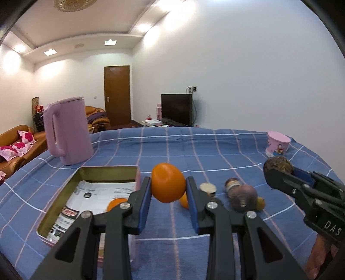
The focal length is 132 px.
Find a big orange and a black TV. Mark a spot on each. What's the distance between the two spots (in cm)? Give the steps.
Big orange: pixel (168, 182), depth ≈ 10.7 cm
Black TV: pixel (176, 110), depth ≈ 186.8 cm
Gap in the image plane ≈ 58.4 cm
Depth gap = 186.8 − 10.7 = 176.1 cm
Distance = √(gap in the image plane² + depth gap²) = √(58.4² + 176.1²) = 185.5 cm
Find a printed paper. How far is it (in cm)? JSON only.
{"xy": [95, 198], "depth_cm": 22.5}
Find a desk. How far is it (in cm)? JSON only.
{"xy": [194, 150], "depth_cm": 43.7}
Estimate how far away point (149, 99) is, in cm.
301.8
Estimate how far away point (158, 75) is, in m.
2.445
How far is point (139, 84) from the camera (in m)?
3.443
